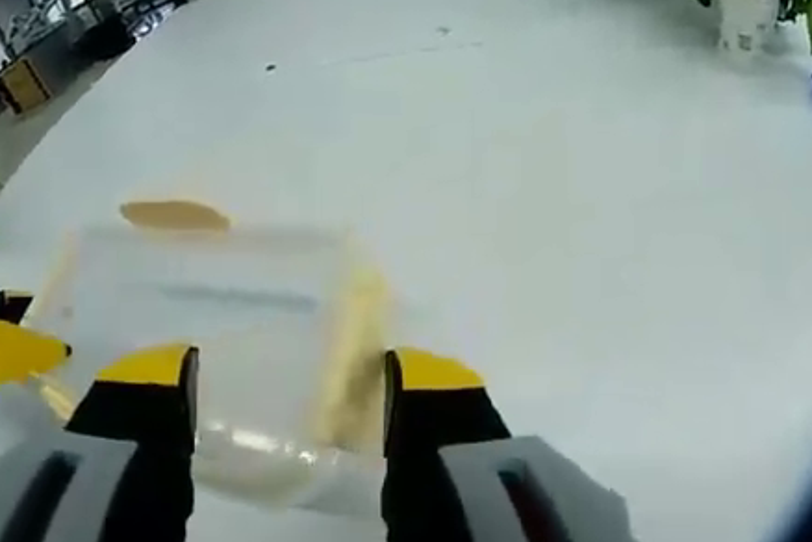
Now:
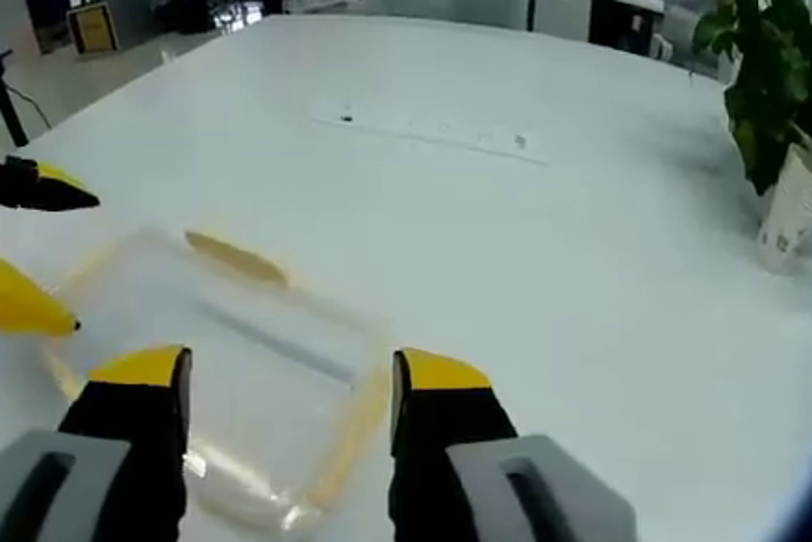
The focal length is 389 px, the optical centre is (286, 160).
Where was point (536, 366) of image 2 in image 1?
[532, 227]
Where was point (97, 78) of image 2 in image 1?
[42, 131]
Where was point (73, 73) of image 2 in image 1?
[14, 134]
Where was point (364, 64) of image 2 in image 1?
[275, 16]
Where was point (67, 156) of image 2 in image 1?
[23, 203]
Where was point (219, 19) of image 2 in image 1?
[138, 33]
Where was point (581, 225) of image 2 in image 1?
[530, 82]
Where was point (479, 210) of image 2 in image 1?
[421, 102]
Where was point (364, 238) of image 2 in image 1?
[313, 165]
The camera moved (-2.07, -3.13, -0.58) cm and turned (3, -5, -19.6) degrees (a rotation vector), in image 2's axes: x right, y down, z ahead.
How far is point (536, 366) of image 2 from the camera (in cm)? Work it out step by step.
Match in image 1: (532, 227)
Lens distortion: too large to triangulate
Depth ~ 17.5 cm
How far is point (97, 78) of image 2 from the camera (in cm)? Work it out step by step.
Match in image 1: (42, 131)
Lens distortion: too large to triangulate
Depth ~ 325.0 cm
